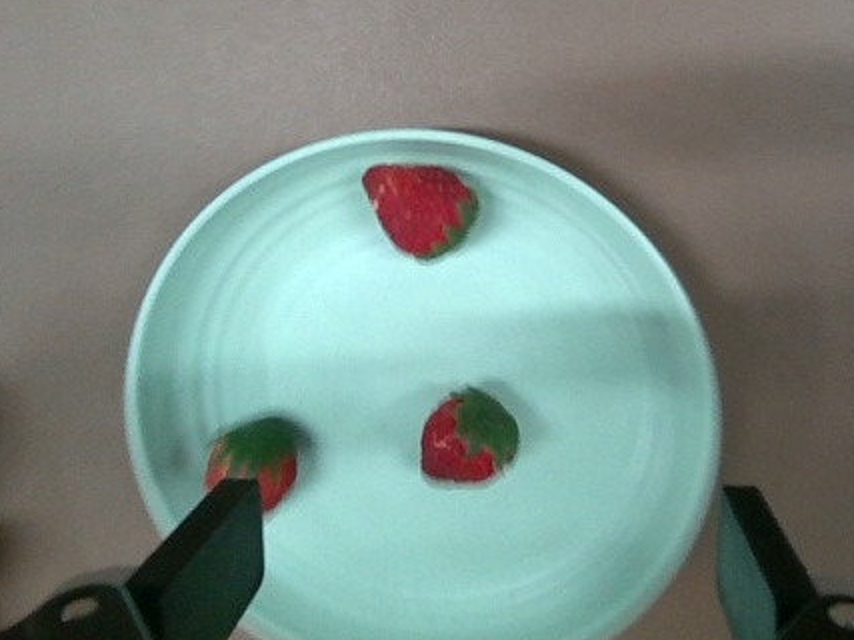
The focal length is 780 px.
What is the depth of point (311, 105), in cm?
26.8
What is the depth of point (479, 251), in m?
0.271
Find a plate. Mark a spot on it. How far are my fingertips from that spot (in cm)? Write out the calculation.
Where the fingertips would meet: pixel (491, 529), depth ≈ 16.4 cm
Plate: pixel (575, 589), depth ≈ 28.2 cm
Ahead = object depth - fingertip depth = 28.2 - 16.4 = 11.8 cm
Right of the fingertips ≈ 2.3 cm
Down from the fingertips ≈ 6.6 cm
Total distance = √(ahead² + right² + down²) = √(11.8² + 2.3² + 6.6²) = 13.7 cm
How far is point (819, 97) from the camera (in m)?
0.260
